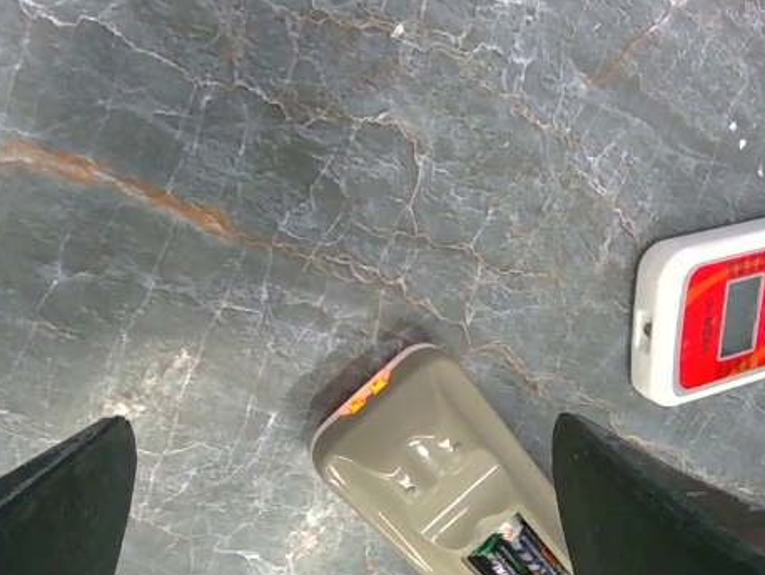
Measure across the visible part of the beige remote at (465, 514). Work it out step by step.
Physical size ~ 4.7 cm
Edge pixels: (415, 565), (527, 453)
Size in the image = sqrt((527 - 415)**2 + (565 - 453)**2) = 158 px
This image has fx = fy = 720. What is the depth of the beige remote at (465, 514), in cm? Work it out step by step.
Depth = focal length * physical size / size in the image = 720 * 4.7 / 158 = 21.4 cm
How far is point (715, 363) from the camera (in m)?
0.231
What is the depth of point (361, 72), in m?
0.175
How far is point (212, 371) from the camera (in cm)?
18.9
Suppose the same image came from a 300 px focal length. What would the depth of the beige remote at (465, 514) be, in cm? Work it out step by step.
Depth = focal length * physical size / size in the image = 300 * 4.7 / 158 = 8.9 cm
